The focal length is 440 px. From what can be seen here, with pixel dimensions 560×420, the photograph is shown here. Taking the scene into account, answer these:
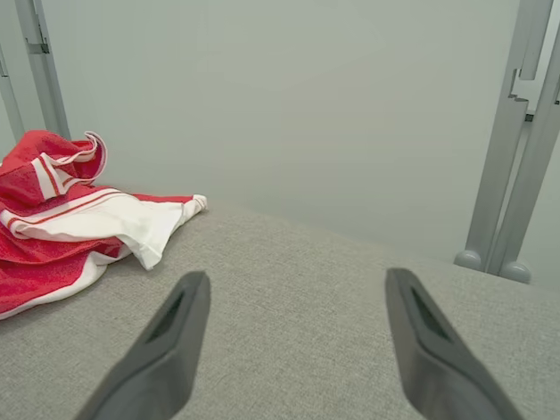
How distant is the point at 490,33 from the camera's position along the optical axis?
56.6 centimetres

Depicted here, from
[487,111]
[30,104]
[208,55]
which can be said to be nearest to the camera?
[487,111]

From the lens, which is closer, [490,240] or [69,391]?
[69,391]

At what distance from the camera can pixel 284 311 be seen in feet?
1.017

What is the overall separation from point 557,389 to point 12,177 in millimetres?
421

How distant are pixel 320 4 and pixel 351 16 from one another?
5.3 centimetres

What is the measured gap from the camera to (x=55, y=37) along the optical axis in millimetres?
1007

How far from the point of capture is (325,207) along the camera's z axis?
0.781 metres

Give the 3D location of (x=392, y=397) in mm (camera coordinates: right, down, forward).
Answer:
(64, 106, 240)

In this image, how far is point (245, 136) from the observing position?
822 mm

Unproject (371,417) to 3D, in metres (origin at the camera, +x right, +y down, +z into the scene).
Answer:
(0.049, 0.112, 0.227)

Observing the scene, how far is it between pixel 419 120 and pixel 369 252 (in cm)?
31.7

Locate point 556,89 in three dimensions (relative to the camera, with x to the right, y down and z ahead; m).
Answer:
(0.340, -0.148, 0.548)

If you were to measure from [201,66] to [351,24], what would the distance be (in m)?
0.295

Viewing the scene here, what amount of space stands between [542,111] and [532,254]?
201 millimetres

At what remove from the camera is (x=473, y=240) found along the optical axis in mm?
664

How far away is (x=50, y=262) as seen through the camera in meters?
0.332

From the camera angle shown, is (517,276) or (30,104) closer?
(517,276)

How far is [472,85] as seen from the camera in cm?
59.5

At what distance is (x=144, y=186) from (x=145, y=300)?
2.398 feet

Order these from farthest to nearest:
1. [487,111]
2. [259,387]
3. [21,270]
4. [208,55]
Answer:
[208,55], [487,111], [21,270], [259,387]

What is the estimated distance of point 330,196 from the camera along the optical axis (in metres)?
0.769

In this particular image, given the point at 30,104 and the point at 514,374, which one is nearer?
the point at 514,374
